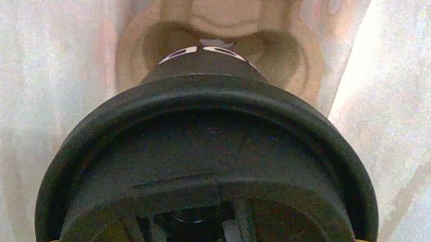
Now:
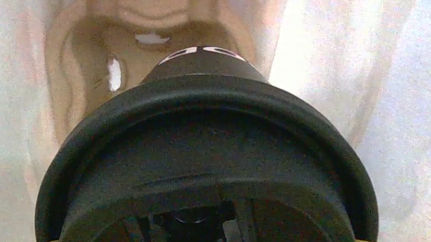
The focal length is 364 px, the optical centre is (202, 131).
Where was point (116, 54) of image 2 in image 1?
hidden
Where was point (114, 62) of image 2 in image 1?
hidden
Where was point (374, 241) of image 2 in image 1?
on the gripper
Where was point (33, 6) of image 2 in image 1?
[109, 12]
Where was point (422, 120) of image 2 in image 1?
out of view
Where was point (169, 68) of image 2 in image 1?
on the gripper
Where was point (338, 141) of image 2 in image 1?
on the gripper
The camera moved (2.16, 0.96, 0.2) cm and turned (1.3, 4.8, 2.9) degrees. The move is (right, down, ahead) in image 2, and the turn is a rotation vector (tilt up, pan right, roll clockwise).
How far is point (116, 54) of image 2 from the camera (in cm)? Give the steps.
Same point in image 1: hidden, so can't triangulate
Depth by eye: about 23.1 cm
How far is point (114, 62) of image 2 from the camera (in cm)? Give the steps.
Same point in image 1: hidden, so can't triangulate
Depth by eye: about 23.3 cm
